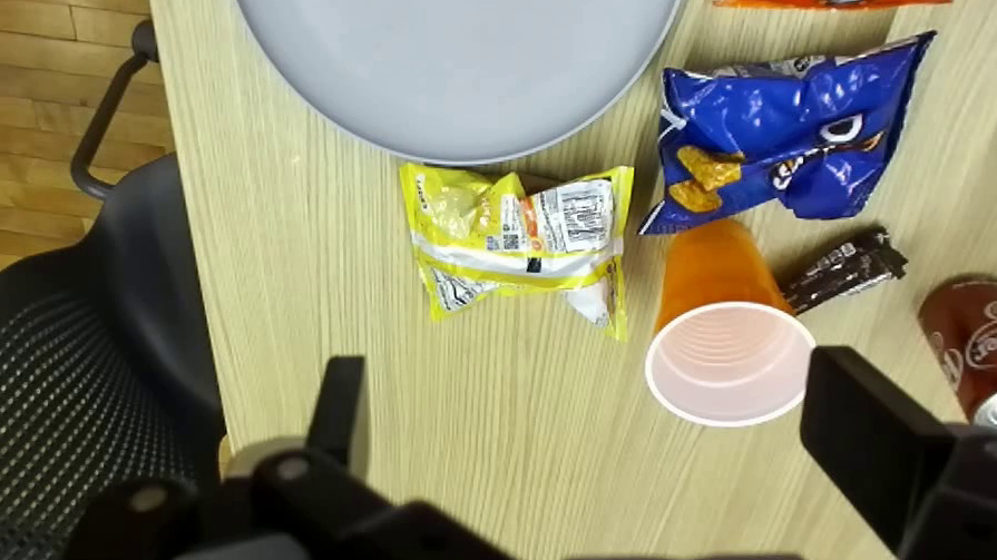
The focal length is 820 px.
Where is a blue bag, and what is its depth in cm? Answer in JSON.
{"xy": [789, 135], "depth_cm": 44.9}
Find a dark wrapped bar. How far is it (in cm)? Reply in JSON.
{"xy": [844, 267], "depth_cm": 52.2}
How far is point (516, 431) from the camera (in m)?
0.672
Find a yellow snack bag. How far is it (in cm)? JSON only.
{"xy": [521, 238], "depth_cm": 51.1}
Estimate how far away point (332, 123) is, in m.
0.523
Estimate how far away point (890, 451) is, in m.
0.131
